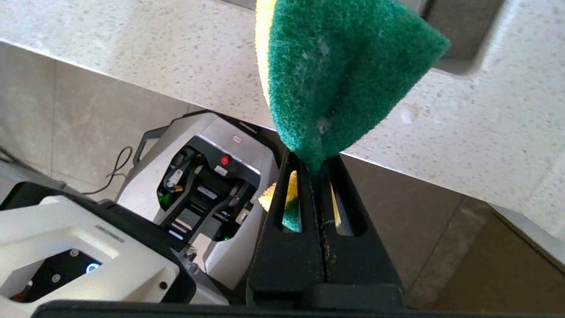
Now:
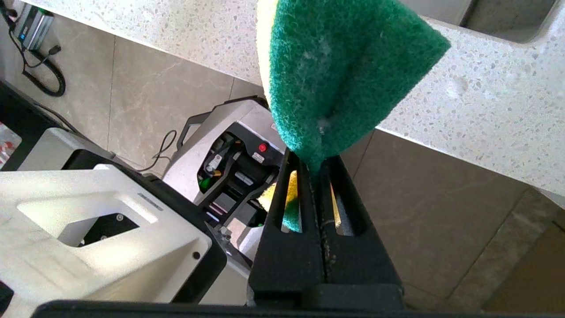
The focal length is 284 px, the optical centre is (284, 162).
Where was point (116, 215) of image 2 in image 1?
[70, 251]
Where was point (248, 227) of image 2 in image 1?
[213, 241]
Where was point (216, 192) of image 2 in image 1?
[179, 208]
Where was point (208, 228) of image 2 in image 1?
[174, 254]
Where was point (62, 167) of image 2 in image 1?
[3, 203]
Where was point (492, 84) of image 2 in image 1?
[439, 110]
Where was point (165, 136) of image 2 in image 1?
[120, 153]
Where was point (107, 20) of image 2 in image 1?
[51, 46]
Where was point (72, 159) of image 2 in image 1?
[13, 193]
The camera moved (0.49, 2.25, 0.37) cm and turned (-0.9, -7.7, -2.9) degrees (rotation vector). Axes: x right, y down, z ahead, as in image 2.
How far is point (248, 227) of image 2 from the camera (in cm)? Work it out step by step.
Same point in image 1: (213, 241)
Lens distortion: small
Without the rotation = (213, 241) rotated by (0.9, 7.7, 2.9) degrees = (249, 232)
Disparity in y = 232 - 227 = 5 px, too small to triangulate
Estimated depth: about 128.3 cm
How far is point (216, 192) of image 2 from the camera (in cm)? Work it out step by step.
Same point in image 1: (179, 208)
Lens distortion: small
Without the rotation = (179, 208) rotated by (0.9, 7.7, 2.9) degrees = (219, 198)
Disparity in y = 198 - 192 = 6 px, too small to triangulate
Estimated depth: about 105.0 cm
